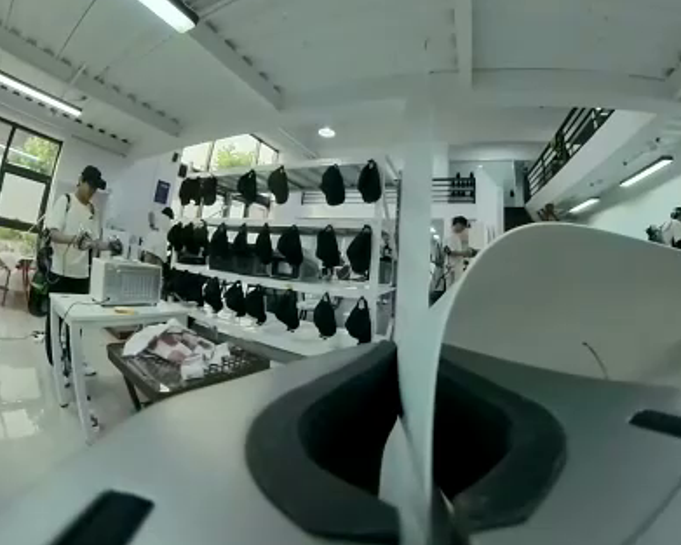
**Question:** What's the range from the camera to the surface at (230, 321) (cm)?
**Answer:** Roughly 208.1 centimetres.

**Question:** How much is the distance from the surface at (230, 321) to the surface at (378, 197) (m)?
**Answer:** 1.485 metres or so.

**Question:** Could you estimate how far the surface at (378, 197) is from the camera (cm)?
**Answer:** The camera is 150.3 centimetres from the surface at (378, 197).

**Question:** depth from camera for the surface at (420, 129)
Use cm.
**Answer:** Maybe 186.4 centimetres.

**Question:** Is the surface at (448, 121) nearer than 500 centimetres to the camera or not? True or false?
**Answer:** False

